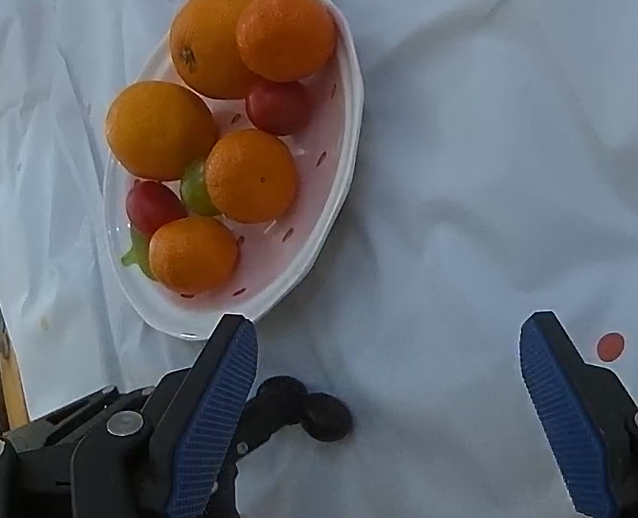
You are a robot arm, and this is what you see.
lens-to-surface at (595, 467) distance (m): 0.069
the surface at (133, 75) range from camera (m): 0.335
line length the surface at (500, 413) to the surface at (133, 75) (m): 0.320
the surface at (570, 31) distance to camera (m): 0.155
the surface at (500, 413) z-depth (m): 0.167
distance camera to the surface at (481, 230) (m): 0.177
